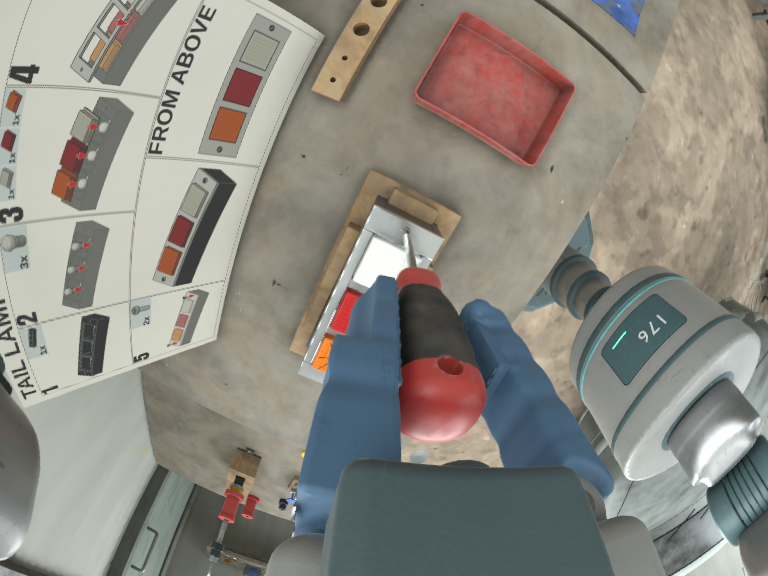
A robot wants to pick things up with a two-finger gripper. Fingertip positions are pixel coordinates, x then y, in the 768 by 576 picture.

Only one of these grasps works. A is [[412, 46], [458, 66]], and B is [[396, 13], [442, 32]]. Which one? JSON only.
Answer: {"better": "A", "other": "finger_hits_object"}

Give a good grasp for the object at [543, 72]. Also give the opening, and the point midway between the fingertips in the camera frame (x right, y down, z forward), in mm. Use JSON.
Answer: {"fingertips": [[509, 69], [515, 34]], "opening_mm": 45, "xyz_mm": [135, -247, 240]}

